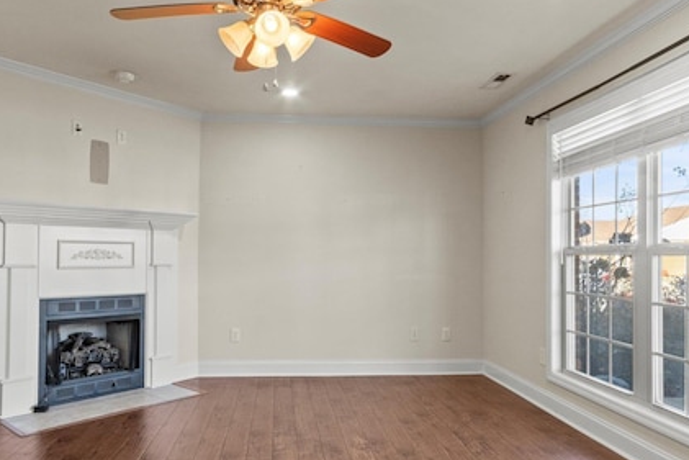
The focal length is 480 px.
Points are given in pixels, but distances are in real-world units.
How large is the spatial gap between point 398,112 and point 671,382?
9.91 ft

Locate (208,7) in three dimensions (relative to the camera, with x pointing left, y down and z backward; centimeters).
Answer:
(59, -96, -202)

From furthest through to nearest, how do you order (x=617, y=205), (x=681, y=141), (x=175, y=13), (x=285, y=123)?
(x=285, y=123) > (x=617, y=205) > (x=681, y=141) > (x=175, y=13)

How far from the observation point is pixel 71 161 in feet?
11.8

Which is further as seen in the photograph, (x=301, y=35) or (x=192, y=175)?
(x=192, y=175)

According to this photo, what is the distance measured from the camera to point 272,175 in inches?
188

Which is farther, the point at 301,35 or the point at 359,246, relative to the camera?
the point at 359,246

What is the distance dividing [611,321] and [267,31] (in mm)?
2910

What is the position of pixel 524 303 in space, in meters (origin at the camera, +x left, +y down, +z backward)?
(-1.50, 0.63, -4.31)

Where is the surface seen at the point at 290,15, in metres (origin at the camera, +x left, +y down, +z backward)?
(0.25, -0.94, -2.10)

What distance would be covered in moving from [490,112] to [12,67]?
4186 mm

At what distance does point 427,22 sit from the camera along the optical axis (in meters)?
3.01

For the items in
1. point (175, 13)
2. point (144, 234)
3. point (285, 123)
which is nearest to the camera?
point (175, 13)

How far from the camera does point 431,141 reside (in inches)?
201

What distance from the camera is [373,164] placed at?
499cm

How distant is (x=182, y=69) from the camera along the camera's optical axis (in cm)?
352

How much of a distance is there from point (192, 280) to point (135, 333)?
728mm

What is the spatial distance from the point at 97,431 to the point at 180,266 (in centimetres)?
172

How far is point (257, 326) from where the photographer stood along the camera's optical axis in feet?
15.3

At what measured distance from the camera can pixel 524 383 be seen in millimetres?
4245

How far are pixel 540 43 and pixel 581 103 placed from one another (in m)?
0.54

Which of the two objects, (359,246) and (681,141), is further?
(359,246)

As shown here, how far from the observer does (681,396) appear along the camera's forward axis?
9.59 feet
